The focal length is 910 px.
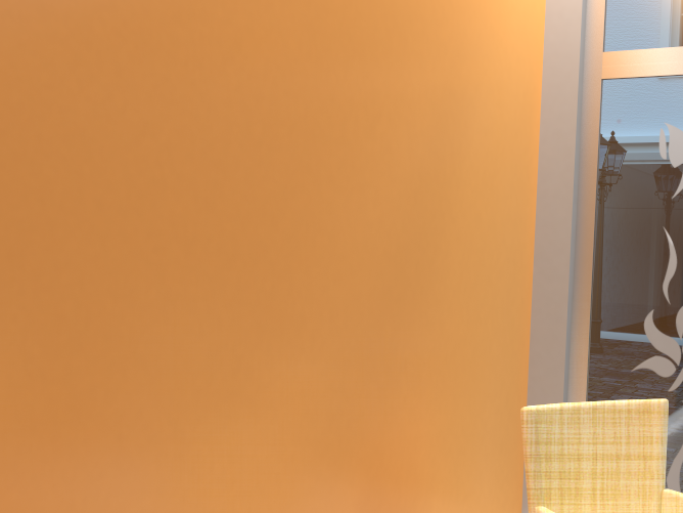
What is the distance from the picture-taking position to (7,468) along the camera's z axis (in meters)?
2.01

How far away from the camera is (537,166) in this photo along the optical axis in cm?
493

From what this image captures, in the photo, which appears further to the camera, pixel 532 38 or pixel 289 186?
pixel 532 38

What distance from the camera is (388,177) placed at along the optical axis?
347cm

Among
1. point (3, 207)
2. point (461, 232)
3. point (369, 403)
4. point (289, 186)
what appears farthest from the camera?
point (461, 232)

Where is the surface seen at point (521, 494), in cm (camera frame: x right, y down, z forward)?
(99, 130, 496)

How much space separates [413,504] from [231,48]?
2109mm

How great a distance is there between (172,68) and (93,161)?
382 millimetres

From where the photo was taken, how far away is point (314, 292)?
10.0 feet

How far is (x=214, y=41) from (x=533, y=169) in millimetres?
2703

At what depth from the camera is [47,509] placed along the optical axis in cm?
211

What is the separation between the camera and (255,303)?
9.11ft

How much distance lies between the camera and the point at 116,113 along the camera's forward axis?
2244 millimetres

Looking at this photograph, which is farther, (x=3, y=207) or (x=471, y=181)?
(x=471, y=181)

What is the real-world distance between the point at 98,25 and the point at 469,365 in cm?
261

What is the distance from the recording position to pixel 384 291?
11.5ft

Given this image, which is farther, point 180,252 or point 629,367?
point 629,367

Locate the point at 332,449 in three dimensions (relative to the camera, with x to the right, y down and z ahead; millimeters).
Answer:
(-31, 682, 3213)

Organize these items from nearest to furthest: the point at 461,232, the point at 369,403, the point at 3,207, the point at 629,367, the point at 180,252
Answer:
the point at 3,207 → the point at 180,252 → the point at 369,403 → the point at 461,232 → the point at 629,367

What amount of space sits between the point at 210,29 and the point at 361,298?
1209 millimetres

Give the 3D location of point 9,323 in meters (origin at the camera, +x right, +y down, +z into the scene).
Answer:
(-0.73, 0.15, 2.00)

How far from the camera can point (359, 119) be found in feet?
10.7

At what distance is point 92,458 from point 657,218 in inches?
134
